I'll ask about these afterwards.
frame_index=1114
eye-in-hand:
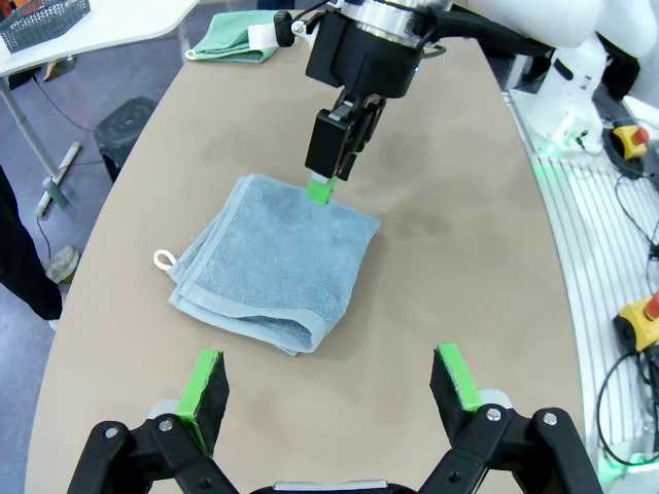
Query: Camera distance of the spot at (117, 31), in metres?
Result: 0.753 meters
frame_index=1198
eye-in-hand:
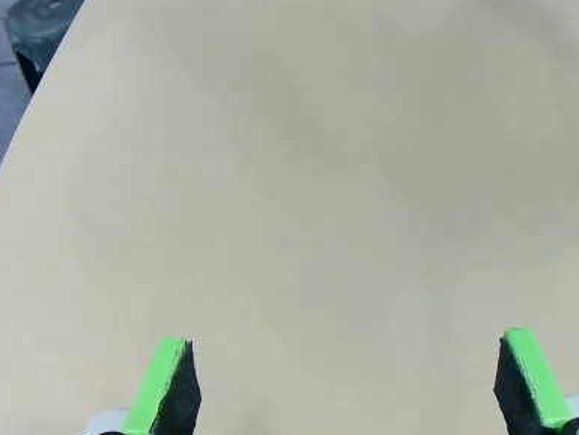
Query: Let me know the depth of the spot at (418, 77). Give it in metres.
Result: 0.457 meters
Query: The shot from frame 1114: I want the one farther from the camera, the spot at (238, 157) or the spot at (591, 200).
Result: The spot at (591, 200)
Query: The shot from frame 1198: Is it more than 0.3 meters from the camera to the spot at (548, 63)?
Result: Yes
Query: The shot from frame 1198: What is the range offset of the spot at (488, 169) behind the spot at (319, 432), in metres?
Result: 0.084 meters
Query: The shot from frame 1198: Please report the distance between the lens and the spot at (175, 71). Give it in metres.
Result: 0.479 meters
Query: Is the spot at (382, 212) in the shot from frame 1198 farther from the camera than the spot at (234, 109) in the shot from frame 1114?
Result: No
